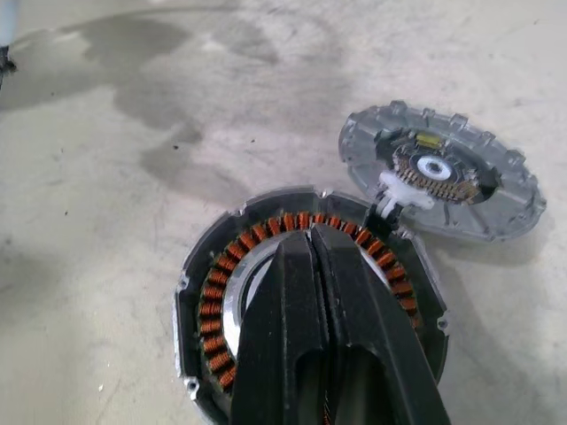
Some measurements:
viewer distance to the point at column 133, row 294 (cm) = 15.8
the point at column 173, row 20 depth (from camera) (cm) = 26.5
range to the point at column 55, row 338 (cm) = 14.6
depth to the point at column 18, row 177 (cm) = 19.4
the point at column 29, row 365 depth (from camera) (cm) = 14.0
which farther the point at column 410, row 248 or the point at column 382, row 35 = point at column 382, row 35
